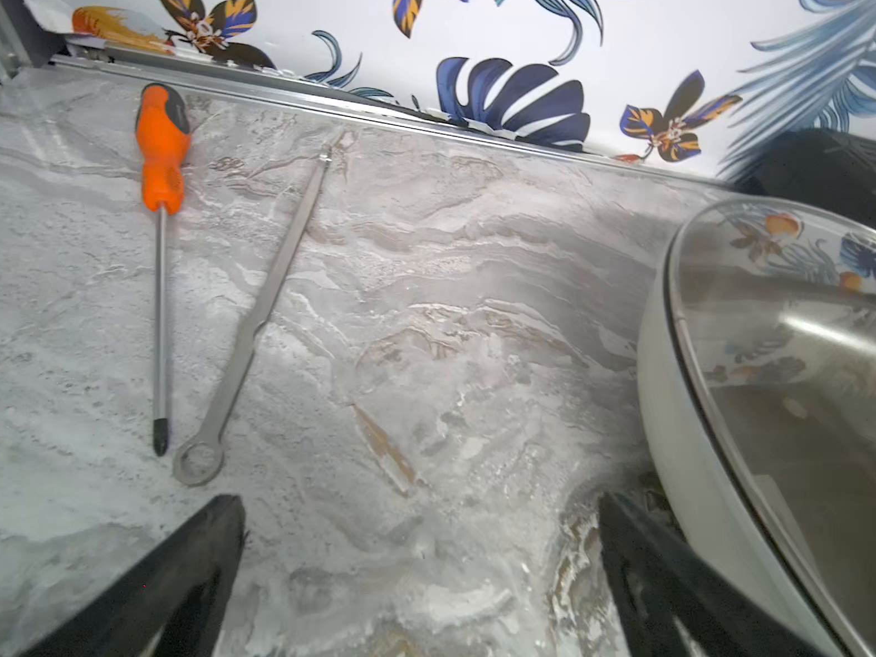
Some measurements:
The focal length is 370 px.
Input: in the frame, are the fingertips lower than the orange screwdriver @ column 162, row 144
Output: yes
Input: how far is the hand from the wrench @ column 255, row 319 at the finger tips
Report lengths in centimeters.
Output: 16.1 cm
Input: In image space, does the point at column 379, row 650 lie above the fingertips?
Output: no
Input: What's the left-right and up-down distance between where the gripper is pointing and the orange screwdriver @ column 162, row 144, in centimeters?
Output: left by 17.5 cm; up by 6.5 cm
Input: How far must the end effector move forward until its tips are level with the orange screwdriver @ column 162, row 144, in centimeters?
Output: 20.7 cm
